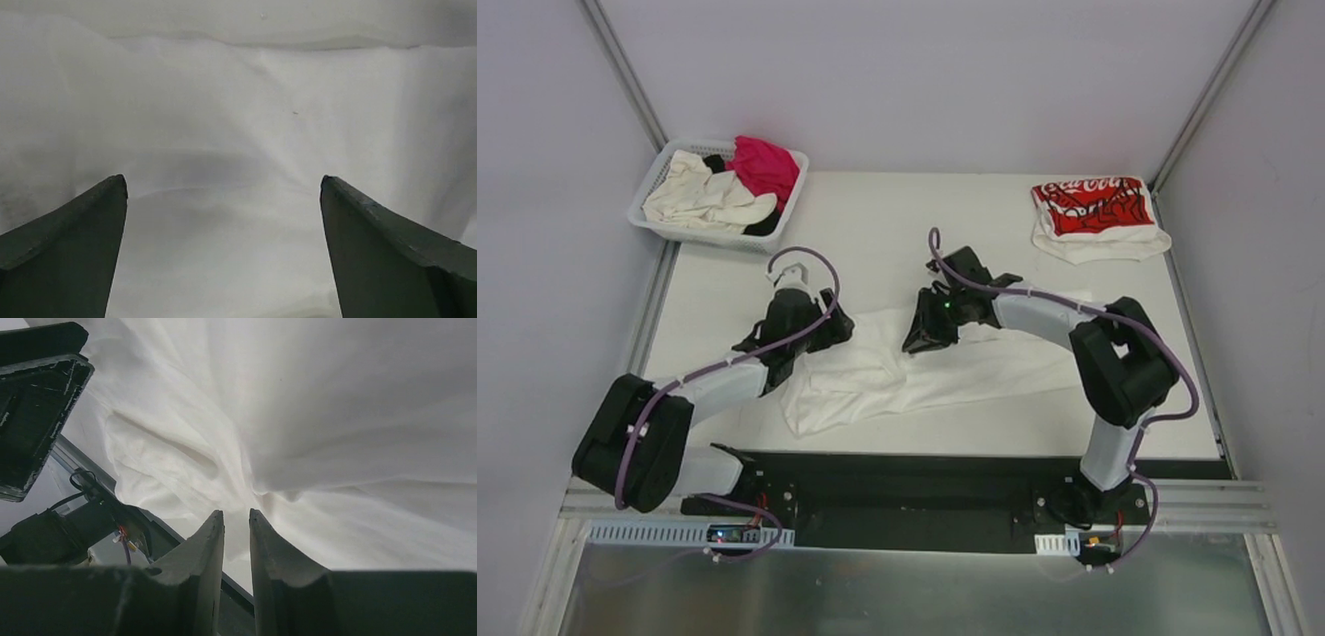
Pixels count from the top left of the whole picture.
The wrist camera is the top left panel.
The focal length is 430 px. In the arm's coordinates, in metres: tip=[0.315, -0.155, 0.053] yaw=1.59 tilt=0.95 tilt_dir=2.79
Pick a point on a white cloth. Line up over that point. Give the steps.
White cloth: at (225, 96)
Where the gripper would land: (192, 177)
Offset right in the picture ≈ 0.015 m
Offset up in the picture ≈ 0.033 m
Picture right, in the arm's axes = (cos(yaw), sin(yaw)) = (cos(1.59), sin(1.59)) = (-0.019, 1.000)
Picture up, in the arm's axes = (-sin(yaw), cos(yaw)) = (-1.000, -0.019)
Move = offset right × picture right + offset up × picture up = 0.015 × (-0.019, 1.000) + 0.033 × (-1.000, -0.019) = (-0.033, 0.014) m
New position = tip + move = (0.315, -0.155) + (-0.033, 0.014) = (0.282, -0.141) m
Length of the move = √((-0.033)² + 0.014²) = 0.036 m
Lined up already (within 0.02 m)? 0.036 ≥ 0.02, so no
